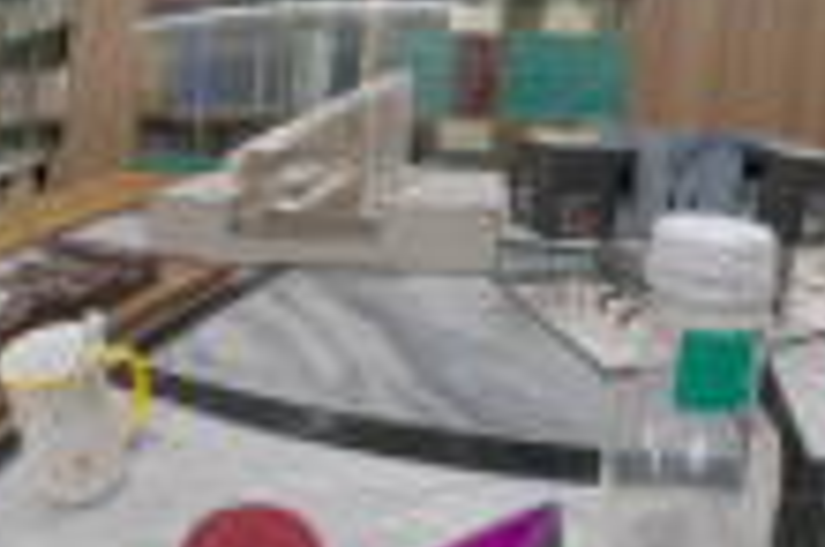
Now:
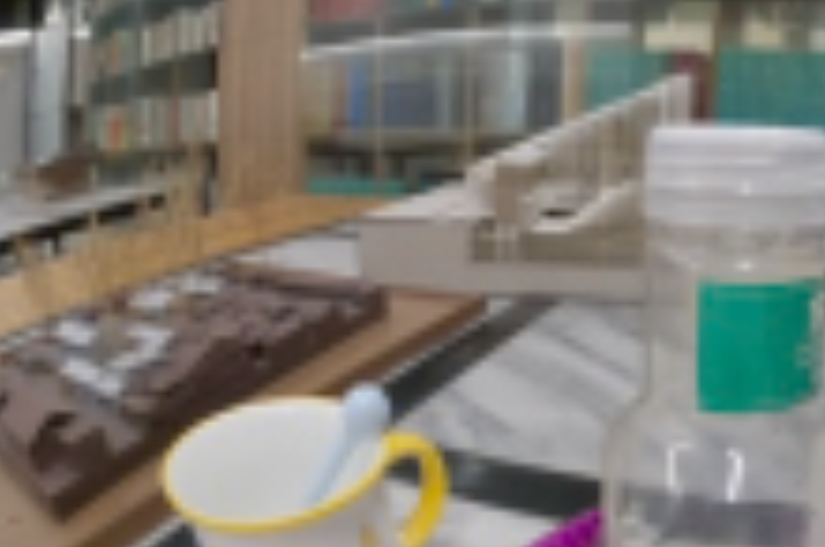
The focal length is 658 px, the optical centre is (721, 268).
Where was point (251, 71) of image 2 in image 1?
[97, 47]
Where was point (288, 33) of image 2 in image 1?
[130, 10]
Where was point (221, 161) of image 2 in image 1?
[65, 137]
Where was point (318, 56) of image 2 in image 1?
[153, 33]
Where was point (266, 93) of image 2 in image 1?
[107, 70]
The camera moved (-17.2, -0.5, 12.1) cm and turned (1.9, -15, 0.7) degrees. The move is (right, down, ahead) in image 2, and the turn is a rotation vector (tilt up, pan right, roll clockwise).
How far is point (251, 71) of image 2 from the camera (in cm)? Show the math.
In image 1: (97, 47)
Lens distortion: too large to triangulate
Depth: about 238.4 cm
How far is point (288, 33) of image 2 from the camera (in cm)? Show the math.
In image 1: (130, 10)
Lens distortion: too large to triangulate
Depth: about 232.3 cm
